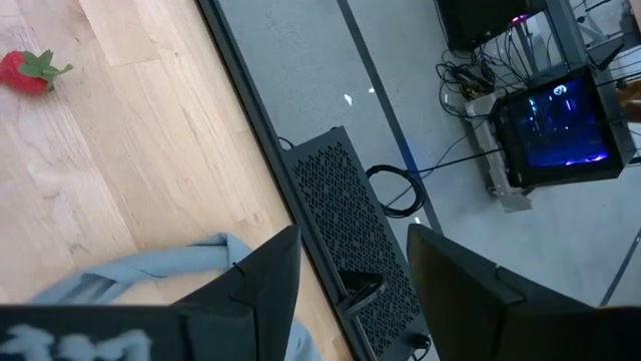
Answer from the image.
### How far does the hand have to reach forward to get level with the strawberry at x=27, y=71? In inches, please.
7.2

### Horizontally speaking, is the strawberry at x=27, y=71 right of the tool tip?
No

